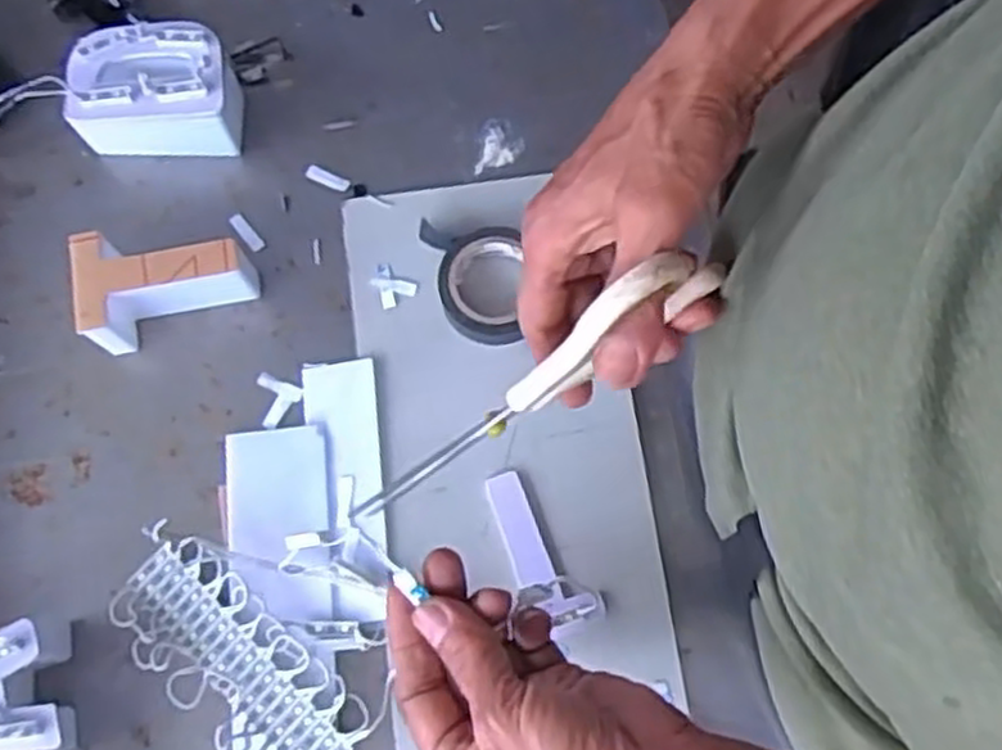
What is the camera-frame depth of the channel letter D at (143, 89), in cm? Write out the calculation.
Edge pixels: (63, 100), (243, 99)
Actual span across the line of sight: about 9.9 cm
Span in the image = sqrt((243 - 63)^2 + (100 - 99)^2) = 180 px
Focal length: about 950 px
Depth = focal length * actual span / span in the image = 950 * 9.9 / 180 = 52.2 cm
